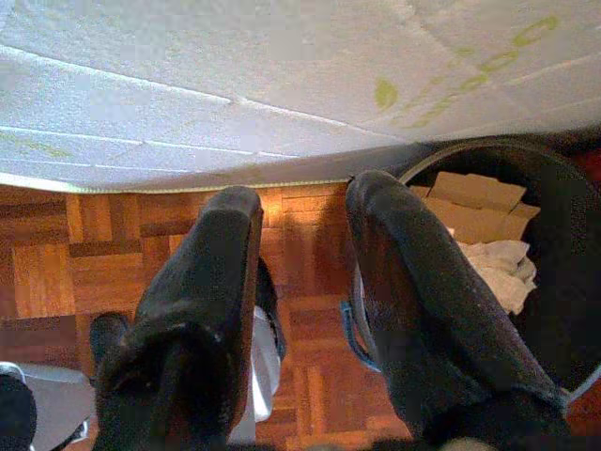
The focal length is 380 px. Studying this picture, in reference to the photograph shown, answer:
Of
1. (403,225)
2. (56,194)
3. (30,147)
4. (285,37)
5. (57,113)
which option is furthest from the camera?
(56,194)

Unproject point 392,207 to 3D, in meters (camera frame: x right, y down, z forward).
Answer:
(0.018, -0.003, 0.076)

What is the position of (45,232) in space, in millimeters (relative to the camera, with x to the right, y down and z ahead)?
(-460, 21, 683)

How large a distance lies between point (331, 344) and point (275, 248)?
0.209 m

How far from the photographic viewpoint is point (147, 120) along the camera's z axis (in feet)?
0.860

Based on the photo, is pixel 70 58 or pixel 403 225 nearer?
pixel 403 225

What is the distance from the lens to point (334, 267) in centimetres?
71.2

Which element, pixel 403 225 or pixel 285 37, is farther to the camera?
pixel 285 37

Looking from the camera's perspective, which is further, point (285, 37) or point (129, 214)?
point (129, 214)

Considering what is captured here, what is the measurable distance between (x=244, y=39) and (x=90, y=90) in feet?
0.315

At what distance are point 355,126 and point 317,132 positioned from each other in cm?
3.4

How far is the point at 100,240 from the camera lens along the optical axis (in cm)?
68.5

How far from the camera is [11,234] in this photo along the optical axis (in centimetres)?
68.2

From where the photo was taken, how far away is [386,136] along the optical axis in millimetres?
376

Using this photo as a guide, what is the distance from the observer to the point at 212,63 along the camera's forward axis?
0.179m

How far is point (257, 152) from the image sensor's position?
40.8 centimetres

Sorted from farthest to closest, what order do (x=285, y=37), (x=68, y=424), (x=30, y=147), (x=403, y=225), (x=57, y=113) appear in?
(x=68, y=424)
(x=30, y=147)
(x=57, y=113)
(x=285, y=37)
(x=403, y=225)

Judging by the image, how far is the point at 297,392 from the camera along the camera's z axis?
0.726 m

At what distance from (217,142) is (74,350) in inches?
22.51

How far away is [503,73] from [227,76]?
0.168 m

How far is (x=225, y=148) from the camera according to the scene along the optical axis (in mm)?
382

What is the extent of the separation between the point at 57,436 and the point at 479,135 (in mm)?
539

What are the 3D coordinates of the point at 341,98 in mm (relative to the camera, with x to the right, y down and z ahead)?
(27, -81, 250)
